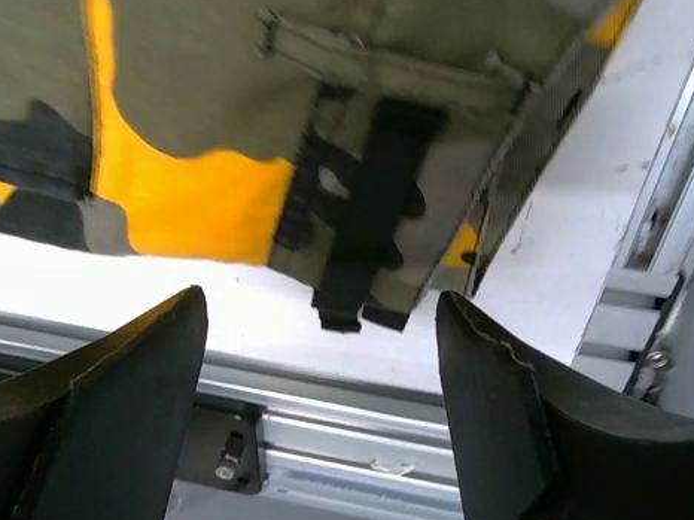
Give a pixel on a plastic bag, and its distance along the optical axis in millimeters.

This image doesn't seem to have a plastic bag in it.

